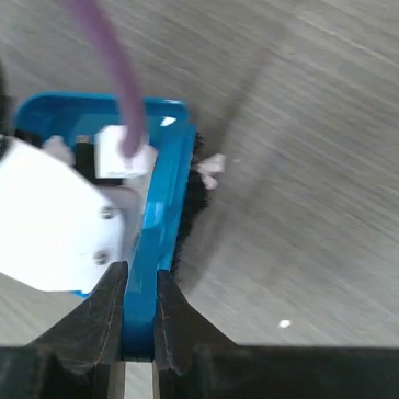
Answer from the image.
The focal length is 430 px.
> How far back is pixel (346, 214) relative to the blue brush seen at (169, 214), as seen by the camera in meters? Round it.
about 0.07 m
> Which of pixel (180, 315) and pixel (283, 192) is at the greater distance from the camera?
pixel (283, 192)
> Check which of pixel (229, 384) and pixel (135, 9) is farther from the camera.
pixel (135, 9)
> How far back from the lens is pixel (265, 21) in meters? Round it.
about 0.24 m
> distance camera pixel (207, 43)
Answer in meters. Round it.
about 0.25 m
